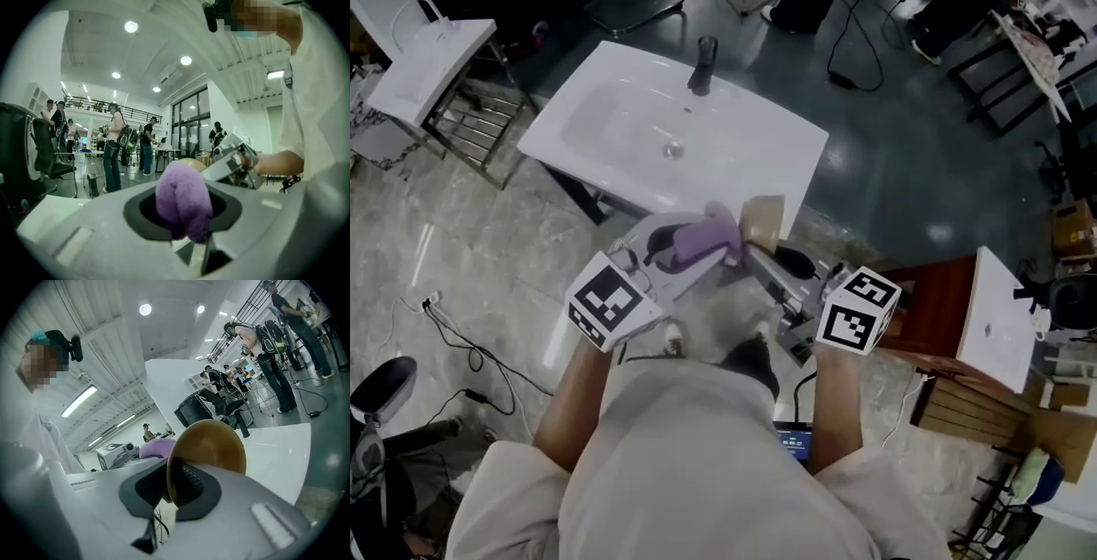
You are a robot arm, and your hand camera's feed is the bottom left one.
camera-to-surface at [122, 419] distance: 3.9 m
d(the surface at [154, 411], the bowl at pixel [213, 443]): 4.8 m
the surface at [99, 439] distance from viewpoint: 4.2 m
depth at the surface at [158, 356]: 5.3 m
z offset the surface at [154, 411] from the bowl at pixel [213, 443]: 4.7 m
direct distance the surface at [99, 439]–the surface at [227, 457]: 6.3 m
